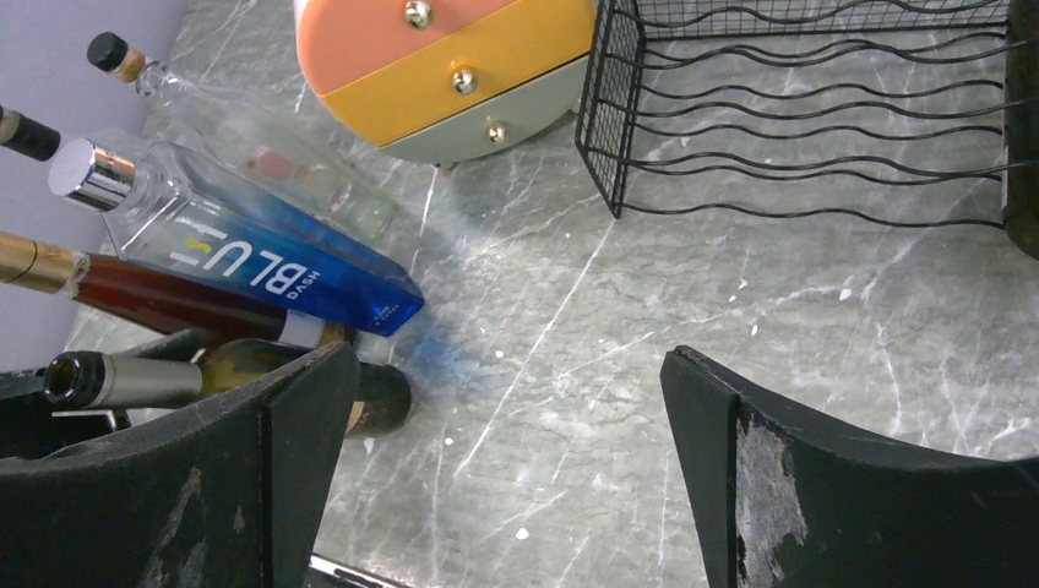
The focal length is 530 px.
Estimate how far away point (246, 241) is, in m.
0.343
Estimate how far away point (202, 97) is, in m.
0.385
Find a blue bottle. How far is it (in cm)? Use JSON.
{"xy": [200, 226], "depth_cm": 31.3}
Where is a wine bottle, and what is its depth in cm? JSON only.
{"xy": [254, 140], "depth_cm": 42.6}
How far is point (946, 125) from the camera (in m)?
0.429
